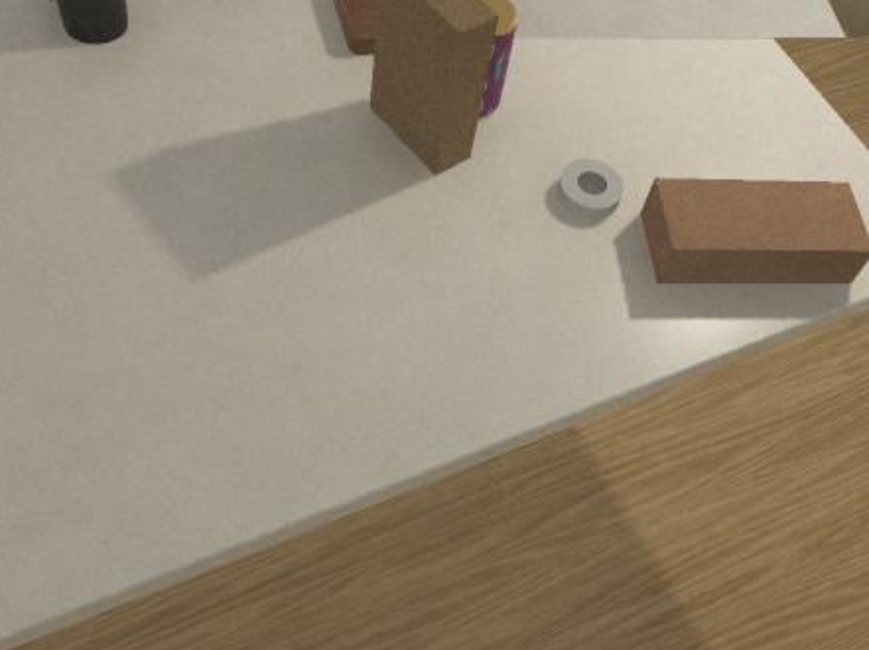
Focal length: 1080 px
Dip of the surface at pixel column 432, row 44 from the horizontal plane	90°
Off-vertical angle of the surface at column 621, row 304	90°
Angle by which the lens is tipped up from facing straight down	35°
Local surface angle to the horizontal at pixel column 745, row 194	0°
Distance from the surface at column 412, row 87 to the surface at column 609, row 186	22.7 cm
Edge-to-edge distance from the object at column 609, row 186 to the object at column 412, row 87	9.6 cm
